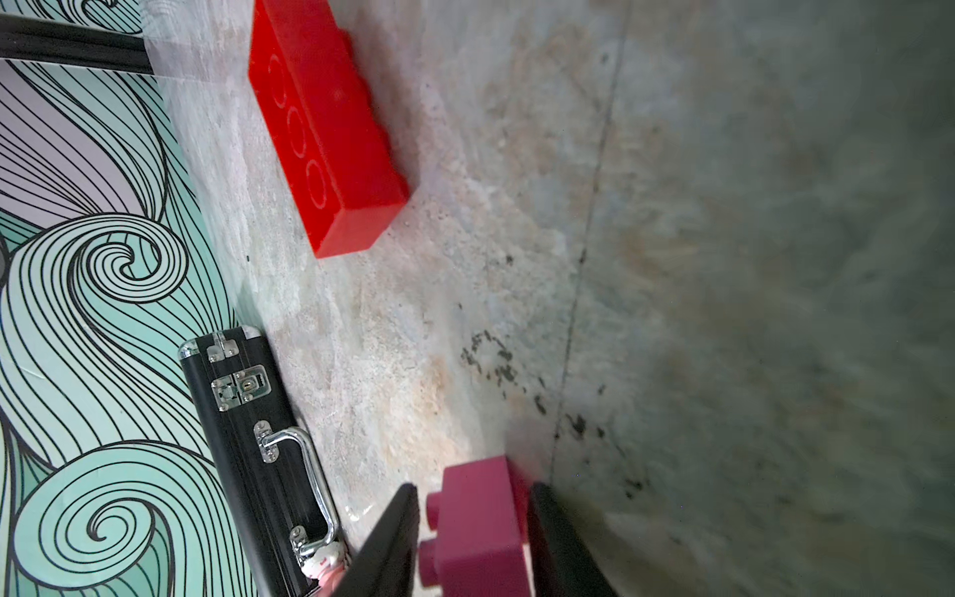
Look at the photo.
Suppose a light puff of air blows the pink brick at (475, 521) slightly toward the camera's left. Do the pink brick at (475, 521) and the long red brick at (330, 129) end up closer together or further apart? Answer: closer together
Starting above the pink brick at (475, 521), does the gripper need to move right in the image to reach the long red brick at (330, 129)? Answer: no
